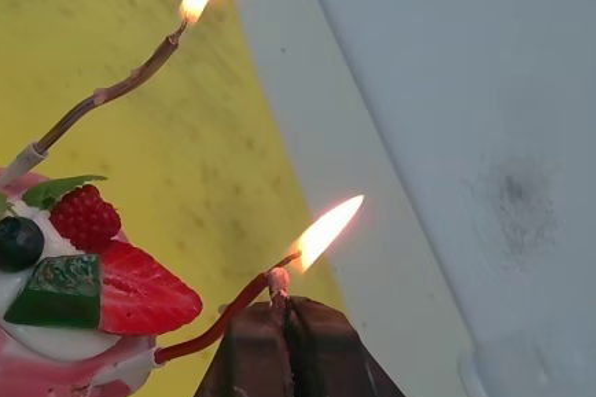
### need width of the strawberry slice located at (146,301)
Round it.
I'd say 2 cm.

